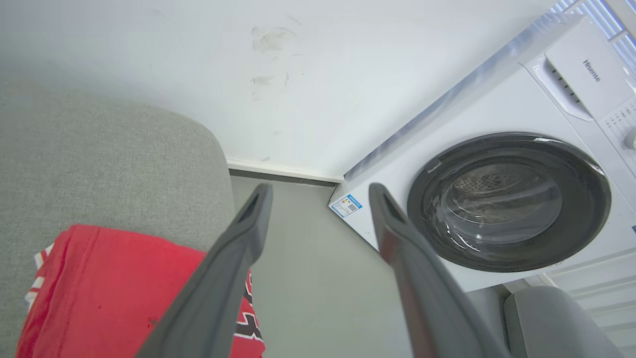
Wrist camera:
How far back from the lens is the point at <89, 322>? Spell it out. Sixteen centimetres.
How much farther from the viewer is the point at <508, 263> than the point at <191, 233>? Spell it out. Forty-five centimetres.
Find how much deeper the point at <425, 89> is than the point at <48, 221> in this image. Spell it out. Forty-eight centimetres.
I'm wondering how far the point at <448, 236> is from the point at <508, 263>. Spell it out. Eighteen centimetres.
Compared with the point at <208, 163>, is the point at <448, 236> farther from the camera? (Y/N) Y.
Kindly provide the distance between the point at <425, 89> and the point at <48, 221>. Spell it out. Seventy-seven centimetres.
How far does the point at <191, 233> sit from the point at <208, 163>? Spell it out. Eleven centimetres.
